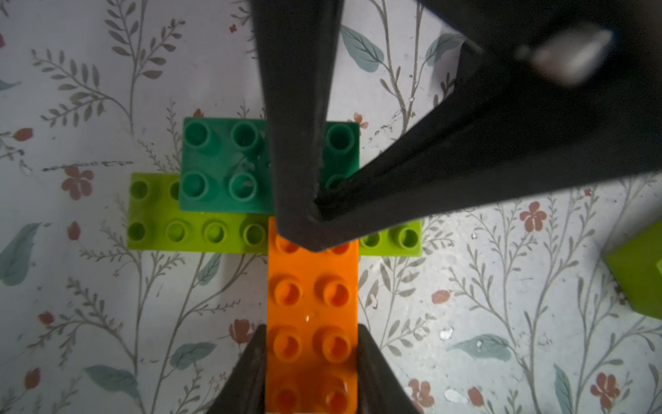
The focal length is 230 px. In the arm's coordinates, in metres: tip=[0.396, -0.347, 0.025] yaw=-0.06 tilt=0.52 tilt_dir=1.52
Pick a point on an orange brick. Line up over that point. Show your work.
Orange brick: at (311, 304)
Where the gripper would land: (315, 335)
Offset right in the picture ≈ -0.001 m
Offset up in the picture ≈ 0.019 m
Picture right, in the arm's axes = (cos(yaw), sin(yaw)) = (cos(-0.06), sin(-0.06)) = (0.998, -0.060)
Picture up, in the arm's axes = (-sin(yaw), cos(yaw)) = (0.060, 0.998)
Move = offset right * picture right + offset up * picture up = -0.001 * (0.998, -0.060) + 0.019 * (0.060, 0.998) = (0.000, 0.019) m
New position = tip + move = (0.396, -0.347) + (0.000, 0.019) = (0.396, -0.328) m
Length of the move = sqrt(0.000^2 + 0.019^2) = 0.019 m
Lined up already (within 0.02 m)? 0.019 < 0.02, so yes
